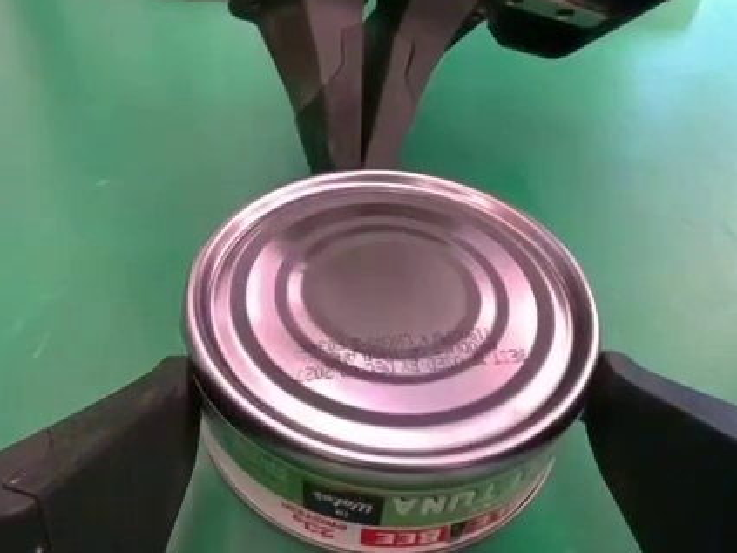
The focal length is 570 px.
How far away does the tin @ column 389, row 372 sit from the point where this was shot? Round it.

Estimated at 9 cm.

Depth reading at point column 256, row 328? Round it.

The depth is 10 cm.

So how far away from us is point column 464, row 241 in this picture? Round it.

Its depth is about 12 cm.

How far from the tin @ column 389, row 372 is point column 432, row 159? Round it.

approx 13 cm

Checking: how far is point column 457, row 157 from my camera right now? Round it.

I'd estimate 21 cm.

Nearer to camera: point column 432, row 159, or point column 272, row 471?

Point column 272, row 471, by the look of it.

